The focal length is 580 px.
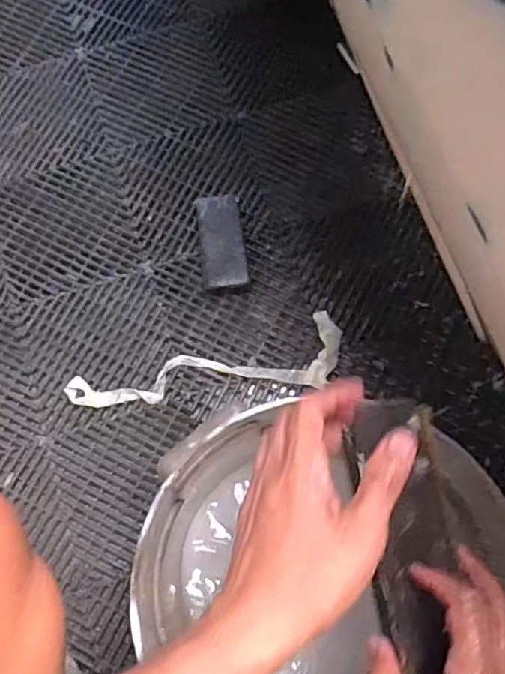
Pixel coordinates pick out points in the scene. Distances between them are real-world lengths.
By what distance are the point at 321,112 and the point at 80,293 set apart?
0.465 meters

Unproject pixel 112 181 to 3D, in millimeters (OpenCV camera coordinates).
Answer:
(-214, -236, 885)

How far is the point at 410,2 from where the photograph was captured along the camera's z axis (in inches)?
18.78

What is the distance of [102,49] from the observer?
0.961 metres

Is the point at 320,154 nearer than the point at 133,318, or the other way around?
the point at 133,318

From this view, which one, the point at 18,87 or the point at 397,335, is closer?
the point at 397,335

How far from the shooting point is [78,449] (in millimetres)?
766

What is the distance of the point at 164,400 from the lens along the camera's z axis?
78.4 centimetres

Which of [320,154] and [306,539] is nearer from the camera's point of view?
[306,539]

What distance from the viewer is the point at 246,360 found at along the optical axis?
2.646 feet

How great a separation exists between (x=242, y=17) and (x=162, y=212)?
361 mm

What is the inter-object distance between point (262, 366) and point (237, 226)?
0.674 ft

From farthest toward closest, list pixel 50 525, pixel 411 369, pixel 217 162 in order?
1. pixel 217 162
2. pixel 411 369
3. pixel 50 525

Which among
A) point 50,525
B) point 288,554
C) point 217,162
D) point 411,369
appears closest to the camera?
point 288,554

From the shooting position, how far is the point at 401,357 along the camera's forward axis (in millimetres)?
820

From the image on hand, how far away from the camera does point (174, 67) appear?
0.957m

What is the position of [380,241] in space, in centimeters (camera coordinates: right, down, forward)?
(18.6, -13.7, 86.4)

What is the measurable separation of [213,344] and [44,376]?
0.787 ft

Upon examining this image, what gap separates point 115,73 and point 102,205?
9.18 inches

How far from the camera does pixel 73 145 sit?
2.964 feet

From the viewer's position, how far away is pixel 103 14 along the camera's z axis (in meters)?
0.986

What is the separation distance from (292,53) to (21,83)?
437 mm

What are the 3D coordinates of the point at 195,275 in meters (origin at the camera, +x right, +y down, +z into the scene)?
(-0.083, -0.089, 0.843)
